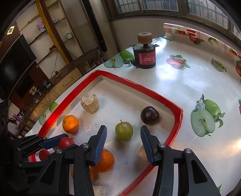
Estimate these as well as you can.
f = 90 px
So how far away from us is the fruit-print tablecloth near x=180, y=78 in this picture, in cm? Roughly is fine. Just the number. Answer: 18
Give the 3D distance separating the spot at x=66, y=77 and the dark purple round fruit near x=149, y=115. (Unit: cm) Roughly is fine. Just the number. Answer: 165
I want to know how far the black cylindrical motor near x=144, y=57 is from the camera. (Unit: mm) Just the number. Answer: 198
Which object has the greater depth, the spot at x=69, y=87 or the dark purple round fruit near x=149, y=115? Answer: spot at x=69, y=87
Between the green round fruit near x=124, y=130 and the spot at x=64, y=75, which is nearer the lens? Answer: green round fruit near x=124, y=130
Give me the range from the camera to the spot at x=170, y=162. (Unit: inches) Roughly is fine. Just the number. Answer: 2
